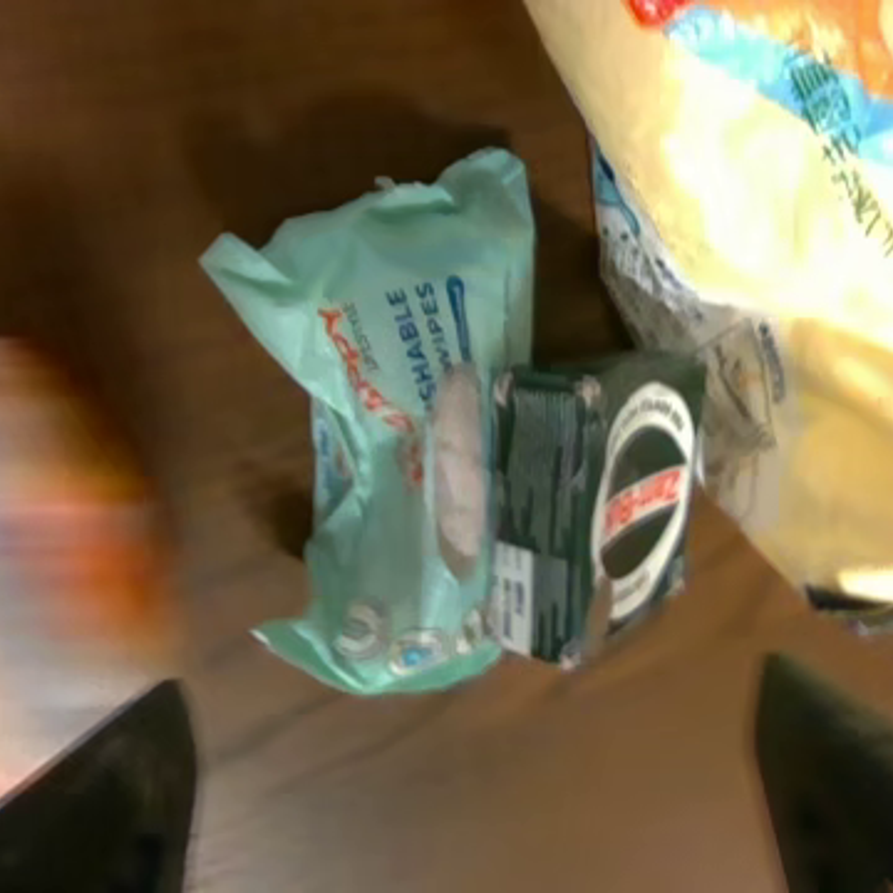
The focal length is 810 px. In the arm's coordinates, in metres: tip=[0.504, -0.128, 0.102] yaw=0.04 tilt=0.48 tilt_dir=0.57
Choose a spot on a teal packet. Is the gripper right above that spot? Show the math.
Teal packet: at (380, 296)
Where the gripper would land: (270, 511)
Error right in the picture: about 0.019 m
Error up in the picture: about 0.050 m
Picture right, in the arm's axes = (cos(yaw), sin(yaw)) = (cos(0.04), sin(0.04)) = (0.999, 0.040)
Picture up, in the arm's axes = (-sin(yaw), cos(yaw)) = (-0.040, 0.999)
Move = error right * picture right + error up * picture up = 0.019 * (0.999, 0.040) + 0.050 * (-0.040, 0.999) = (0.017, 0.051) m
Target = tip + move = (0.504, -0.128) + (0.017, 0.051) = (0.521, -0.077) m
Distance to move = sqrt(0.017^2 + 0.051^2) = 0.054 m
Lined up (within 0.02 m)? 0.054 >= 0.02, so no
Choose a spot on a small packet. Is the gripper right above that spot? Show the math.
Small packet: at (596, 422)
Where the gripper would land: (270, 511)
Error right in the picture: about 0.058 m
Error up in the picture: about 0.025 m
Picture right, in the arm's axes = (cos(yaw), sin(yaw)) = (cos(0.04), sin(0.04)) = (0.999, 0.040)
Picture up, in the arm's axes = (-sin(yaw), cos(yaw)) = (-0.040, 0.999)
Move = error right * picture right + error up * picture up = 0.058 * (0.999, 0.040) + 0.025 * (-0.040, 0.999) = (0.057, 0.027) m
Target = tip + move = (0.504, -0.128) + (0.057, 0.027) = (0.561, -0.101) m
Distance to move = sqrt(0.057^2 + 0.027^2) = 0.063 m
Lined up (within 0.02 m)? 0.063 >= 0.02, so no
